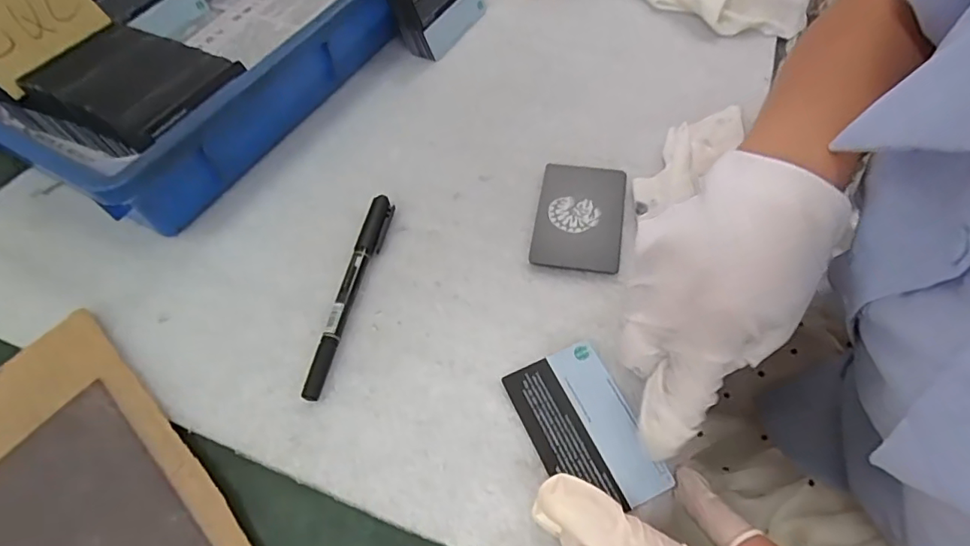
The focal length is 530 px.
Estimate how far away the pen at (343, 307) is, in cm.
31.7
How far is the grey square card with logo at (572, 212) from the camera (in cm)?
34.4
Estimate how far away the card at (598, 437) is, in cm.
27.1
